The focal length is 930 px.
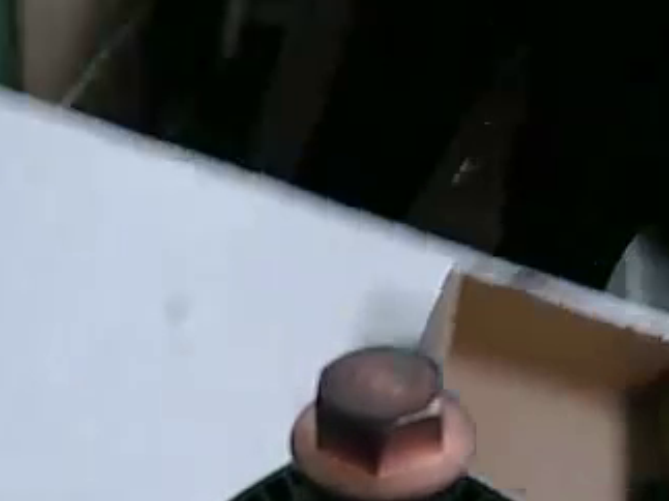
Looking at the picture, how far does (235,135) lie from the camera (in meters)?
1.743

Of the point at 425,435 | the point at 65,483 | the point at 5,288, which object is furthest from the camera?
the point at 5,288

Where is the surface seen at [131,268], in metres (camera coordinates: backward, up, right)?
(-0.494, -0.010, -0.103)

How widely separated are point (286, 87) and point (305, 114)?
4.1cm

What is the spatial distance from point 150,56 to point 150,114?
12.1 centimetres

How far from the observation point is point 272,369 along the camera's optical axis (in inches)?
18.36

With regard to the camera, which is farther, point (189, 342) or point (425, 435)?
point (189, 342)

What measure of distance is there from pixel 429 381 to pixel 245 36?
72.38 inches

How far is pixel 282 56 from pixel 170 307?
79.8 centimetres

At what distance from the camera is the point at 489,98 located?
3.337 ft

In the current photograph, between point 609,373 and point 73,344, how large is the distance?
278 mm

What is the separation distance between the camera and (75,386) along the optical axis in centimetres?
43.1

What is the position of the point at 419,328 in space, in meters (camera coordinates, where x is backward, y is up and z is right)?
(-0.514, -0.043, 0.047)

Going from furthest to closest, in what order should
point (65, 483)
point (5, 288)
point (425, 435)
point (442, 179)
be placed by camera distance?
point (442, 179) → point (5, 288) → point (65, 483) → point (425, 435)

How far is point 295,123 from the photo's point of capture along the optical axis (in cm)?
126.9

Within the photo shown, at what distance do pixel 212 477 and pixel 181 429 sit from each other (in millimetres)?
28

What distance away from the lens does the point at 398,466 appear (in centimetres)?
11.3

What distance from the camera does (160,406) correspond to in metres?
0.433

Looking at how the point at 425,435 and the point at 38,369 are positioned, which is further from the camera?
the point at 38,369

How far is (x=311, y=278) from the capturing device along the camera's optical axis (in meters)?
0.522

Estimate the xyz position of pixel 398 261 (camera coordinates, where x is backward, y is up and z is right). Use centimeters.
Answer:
(-55.1, -0.7, 3.8)

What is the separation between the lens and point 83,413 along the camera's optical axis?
0.421 m

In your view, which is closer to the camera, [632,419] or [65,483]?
[65,483]
